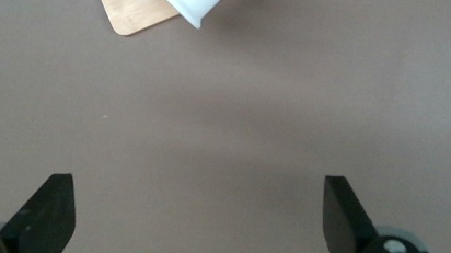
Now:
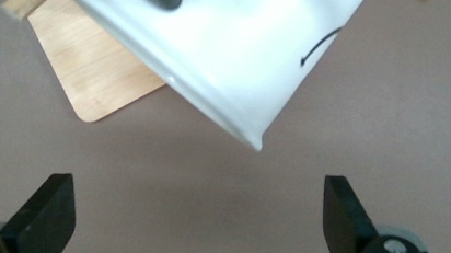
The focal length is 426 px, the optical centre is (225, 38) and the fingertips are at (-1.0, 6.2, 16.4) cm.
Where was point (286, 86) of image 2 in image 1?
out of view
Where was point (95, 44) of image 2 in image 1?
out of view
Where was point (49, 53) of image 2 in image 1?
out of view
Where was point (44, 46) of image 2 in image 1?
out of view
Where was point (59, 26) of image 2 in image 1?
out of view
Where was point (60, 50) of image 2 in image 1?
out of view
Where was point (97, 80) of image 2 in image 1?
[131, 2]
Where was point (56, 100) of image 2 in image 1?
[98, 15]
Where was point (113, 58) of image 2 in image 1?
out of view
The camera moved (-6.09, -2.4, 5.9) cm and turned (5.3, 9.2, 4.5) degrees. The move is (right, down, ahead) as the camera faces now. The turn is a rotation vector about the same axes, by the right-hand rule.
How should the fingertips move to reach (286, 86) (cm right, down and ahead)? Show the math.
Match in image 1: out of view, so can't triangulate
Depth by eye ≈ 14.1 cm
Right of the camera = (x - centre x) * depth / focal length = (286 - 225) * 14.1 / 426 = 2.0 cm
Down from the camera = (y - centre y) * depth / focal length = (86 - 38) * 14.1 / 426 = 1.6 cm
Offset = (right, down, depth) - fingertips = (2.0, 1.6, 14.1) - (-1.0, 6.2, 16.4) = (3.0, -4.6, -2.3) cm
Between the fingers? no
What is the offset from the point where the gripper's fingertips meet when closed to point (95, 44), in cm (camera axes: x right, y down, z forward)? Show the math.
Match in image 1: out of view, so can't triangulate
Depth by eye ≈ 38.8 cm
Right of the camera = (x - centre x) * depth / focal length = (95 - 225) * 38.8 / 426 = -11.8 cm
Down from the camera = (y - centre y) * depth / focal length = (44 - 38) * 38.8 / 426 = 0.5 cm
Offset = (right, down, depth) - fingertips = (-11.8, 0.5, 38.8) - (-1.0, 6.2, 16.4) = (-10.8, -5.7, 22.4) cm
Between the fingers? no
